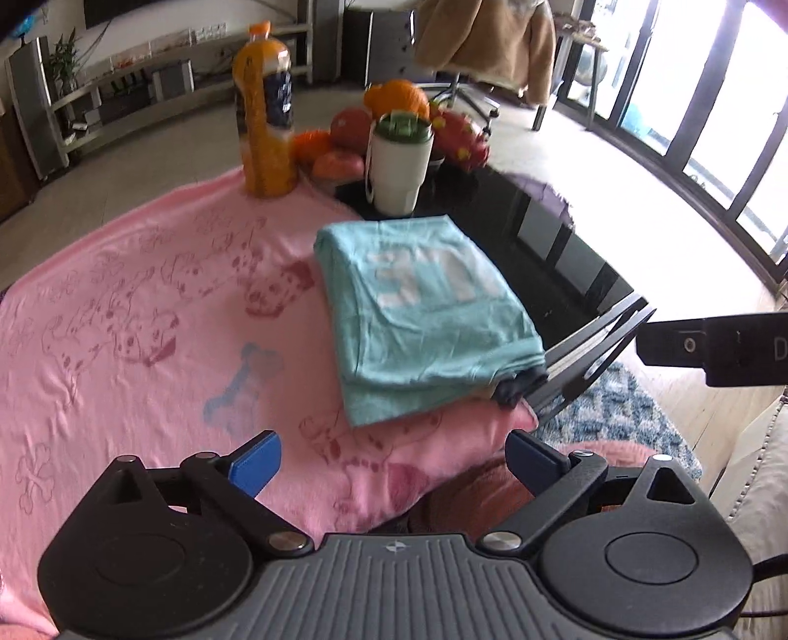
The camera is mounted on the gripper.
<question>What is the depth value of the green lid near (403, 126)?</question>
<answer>approximately 44.2 centimeters</answer>
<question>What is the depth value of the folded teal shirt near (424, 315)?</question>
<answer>approximately 38.8 centimeters</answer>
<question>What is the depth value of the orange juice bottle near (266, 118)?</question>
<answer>approximately 43.0 centimeters</answer>
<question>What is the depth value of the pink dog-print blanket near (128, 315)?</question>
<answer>approximately 39.4 centimeters</answer>
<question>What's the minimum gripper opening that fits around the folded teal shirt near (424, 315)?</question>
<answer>approximately 21.3 centimeters</answer>
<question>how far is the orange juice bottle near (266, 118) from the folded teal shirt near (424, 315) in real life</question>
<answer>approximately 37.1 centimeters</answer>
